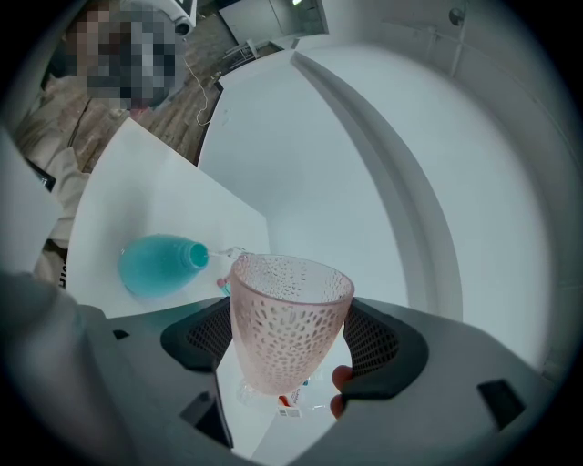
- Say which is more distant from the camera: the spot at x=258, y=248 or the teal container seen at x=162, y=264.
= spot at x=258, y=248
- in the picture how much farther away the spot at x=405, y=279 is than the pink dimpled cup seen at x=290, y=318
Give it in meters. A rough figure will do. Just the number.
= 0.42
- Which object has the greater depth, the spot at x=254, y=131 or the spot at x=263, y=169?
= spot at x=254, y=131
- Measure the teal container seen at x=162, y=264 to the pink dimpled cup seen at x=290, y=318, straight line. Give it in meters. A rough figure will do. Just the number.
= 0.13
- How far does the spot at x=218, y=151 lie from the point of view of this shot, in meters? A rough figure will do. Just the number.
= 1.09
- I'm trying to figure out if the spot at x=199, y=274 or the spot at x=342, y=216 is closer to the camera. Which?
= spot at x=199, y=274
